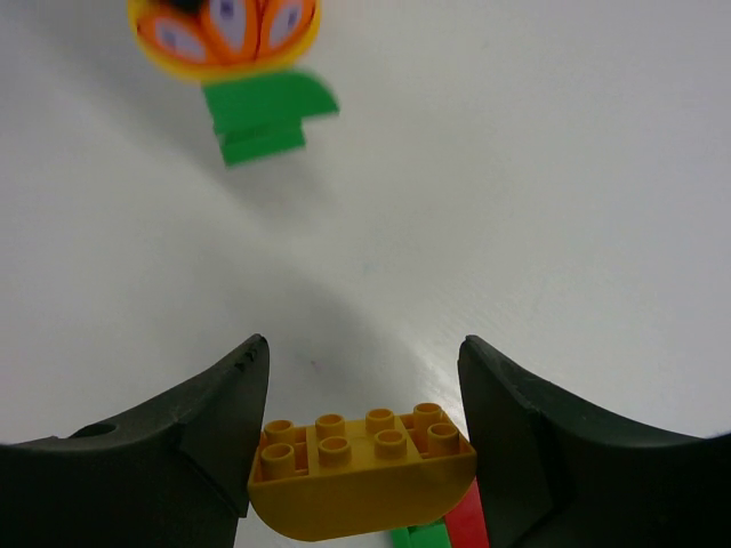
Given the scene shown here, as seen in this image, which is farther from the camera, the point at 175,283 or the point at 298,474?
the point at 175,283

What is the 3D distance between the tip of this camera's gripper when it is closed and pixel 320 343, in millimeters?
128

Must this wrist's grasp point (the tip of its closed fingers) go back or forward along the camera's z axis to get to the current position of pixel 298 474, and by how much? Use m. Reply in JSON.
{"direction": "back", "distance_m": 0.034}

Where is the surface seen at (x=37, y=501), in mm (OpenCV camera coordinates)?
(-36, 24, 47)

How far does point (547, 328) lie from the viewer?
273mm

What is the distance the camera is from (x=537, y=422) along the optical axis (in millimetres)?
81

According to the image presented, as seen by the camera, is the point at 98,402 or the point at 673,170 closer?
the point at 98,402

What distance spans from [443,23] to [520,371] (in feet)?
0.949

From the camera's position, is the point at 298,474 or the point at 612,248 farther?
the point at 612,248

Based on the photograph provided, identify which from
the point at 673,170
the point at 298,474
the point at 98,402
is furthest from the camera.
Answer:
the point at 673,170

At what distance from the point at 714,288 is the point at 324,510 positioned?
284 millimetres

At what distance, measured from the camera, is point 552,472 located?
2.93 inches

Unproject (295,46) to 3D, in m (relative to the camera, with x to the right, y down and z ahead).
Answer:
(-0.026, -0.080, 0.154)

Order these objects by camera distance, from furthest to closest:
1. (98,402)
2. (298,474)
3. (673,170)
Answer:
(673,170) > (98,402) > (298,474)

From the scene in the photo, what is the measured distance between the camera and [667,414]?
26.3 centimetres

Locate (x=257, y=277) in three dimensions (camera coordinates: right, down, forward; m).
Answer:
(-0.071, 0.001, 0.280)

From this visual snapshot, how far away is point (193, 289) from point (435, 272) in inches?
5.94

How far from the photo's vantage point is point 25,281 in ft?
0.919

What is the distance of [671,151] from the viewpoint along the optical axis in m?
0.295

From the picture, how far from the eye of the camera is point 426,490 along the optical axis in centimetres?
11.8

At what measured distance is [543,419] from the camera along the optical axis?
80mm

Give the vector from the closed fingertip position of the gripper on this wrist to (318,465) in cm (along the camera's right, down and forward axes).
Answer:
(-1.2, 2.5, -3.3)

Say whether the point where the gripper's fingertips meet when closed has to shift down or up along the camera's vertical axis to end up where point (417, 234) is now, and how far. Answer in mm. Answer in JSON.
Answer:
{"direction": "up", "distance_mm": 50}

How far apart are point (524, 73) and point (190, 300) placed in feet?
0.882

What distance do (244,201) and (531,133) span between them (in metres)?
0.195

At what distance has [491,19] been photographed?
31.5cm

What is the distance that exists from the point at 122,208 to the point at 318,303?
0.143 m
